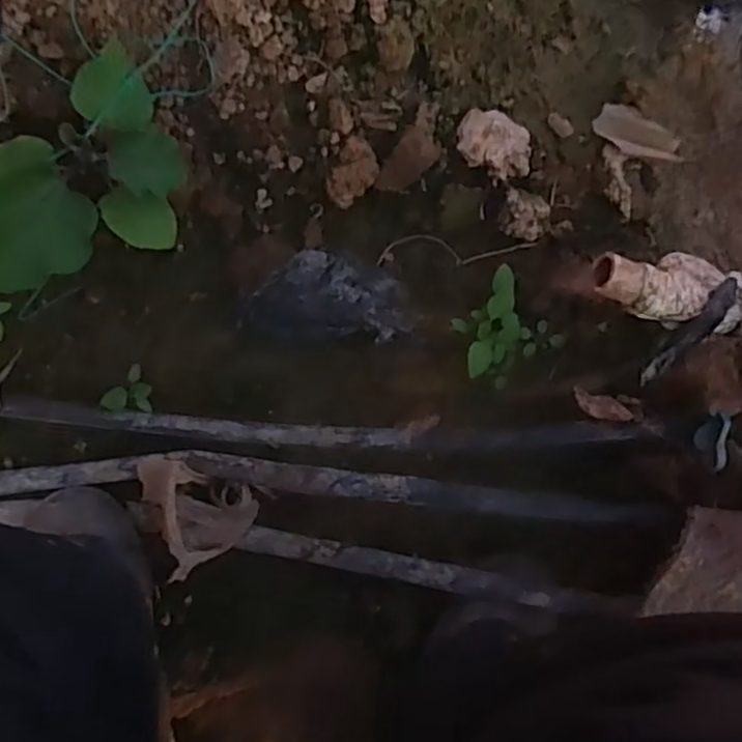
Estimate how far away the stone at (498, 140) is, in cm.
53.3
